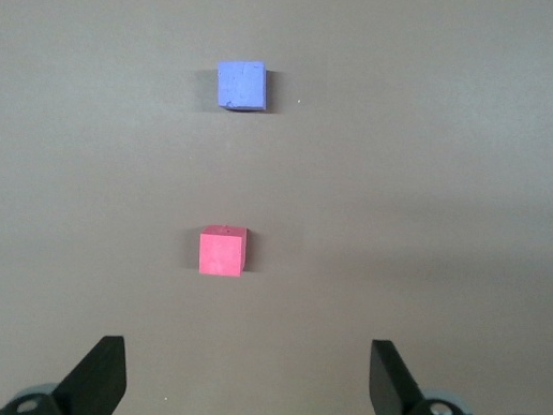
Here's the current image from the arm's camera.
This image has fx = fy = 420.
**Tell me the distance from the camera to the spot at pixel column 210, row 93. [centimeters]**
61.4

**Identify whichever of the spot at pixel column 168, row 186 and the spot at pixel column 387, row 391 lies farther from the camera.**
spot at pixel column 168, row 186

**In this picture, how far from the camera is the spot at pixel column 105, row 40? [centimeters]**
60.7

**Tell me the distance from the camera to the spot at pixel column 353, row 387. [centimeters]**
67.9

